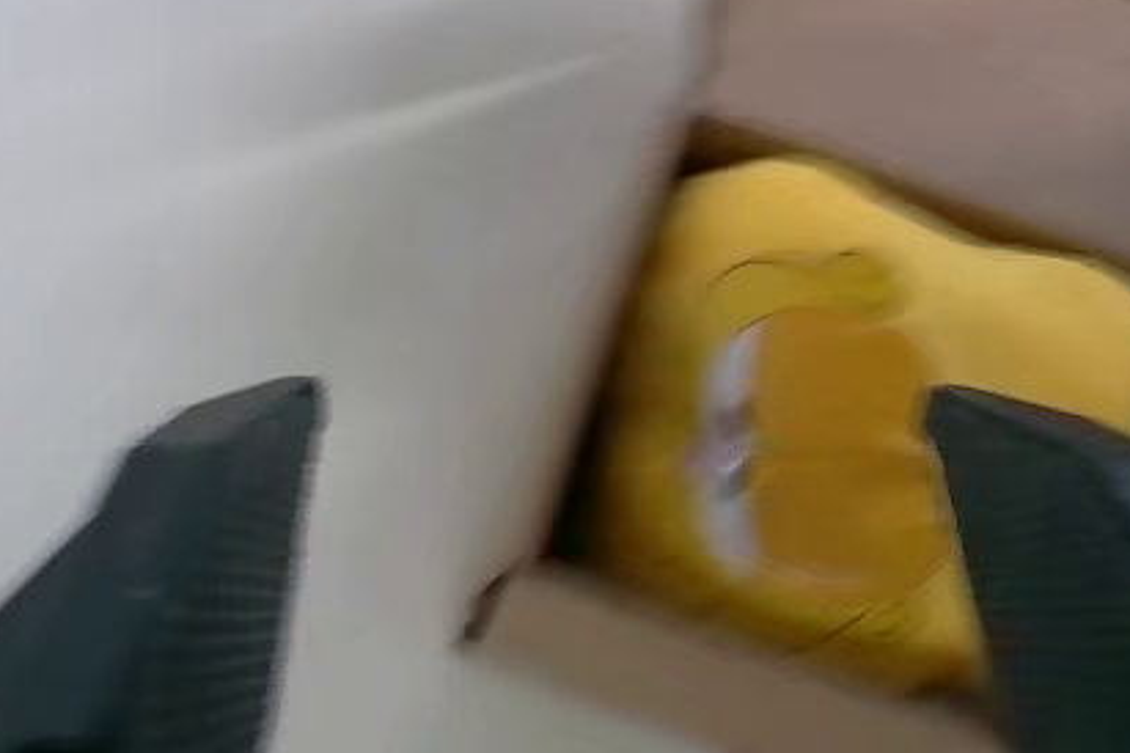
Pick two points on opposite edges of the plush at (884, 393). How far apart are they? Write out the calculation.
Physical size: about 7.1 cm
Edge pixels: (790, 648), (946, 226)
Apparent size = sqrt((946 - 790)^2 + (648 - 226)^2) = 450 px
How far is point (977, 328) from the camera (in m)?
0.163
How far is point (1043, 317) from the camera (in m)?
0.167
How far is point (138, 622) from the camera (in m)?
0.063
